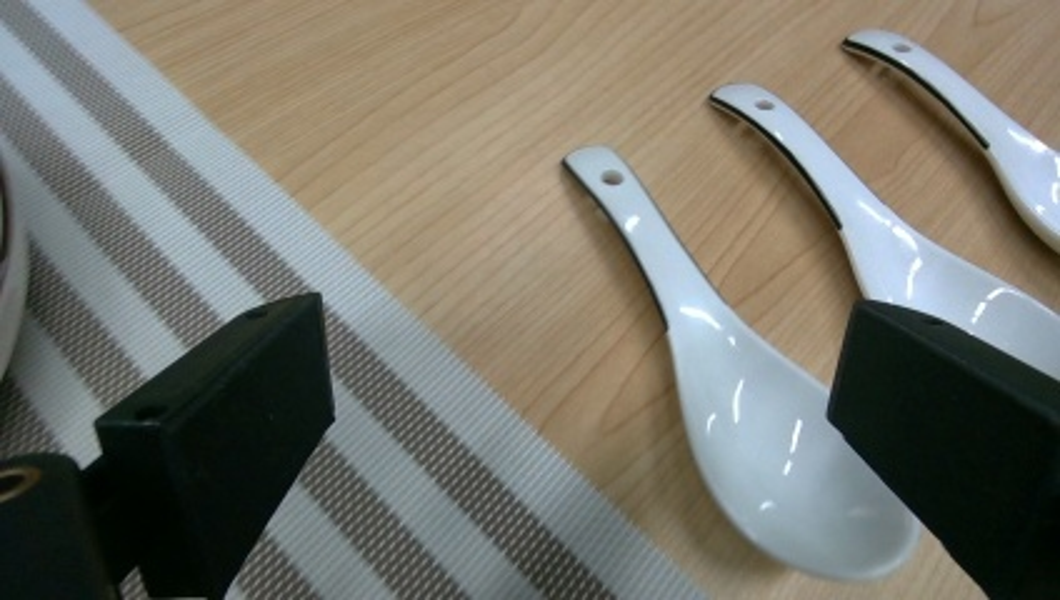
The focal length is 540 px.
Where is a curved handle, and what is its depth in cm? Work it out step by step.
Position in the image: (683, 291)
Opposite edges: (628, 247), (665, 221)
Size in pixels = sqrt((665 - 628)**2 + (247 - 221)**2) = 45 px
Real size ~ 1.3 cm
Depth = focal length * real size / size in pixels = 540 * 1.3 / 45 = 15.6 cm
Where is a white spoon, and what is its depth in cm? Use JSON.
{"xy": [803, 498], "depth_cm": 12.5}
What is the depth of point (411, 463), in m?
0.133
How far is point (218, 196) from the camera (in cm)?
16.5
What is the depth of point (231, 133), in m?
0.176
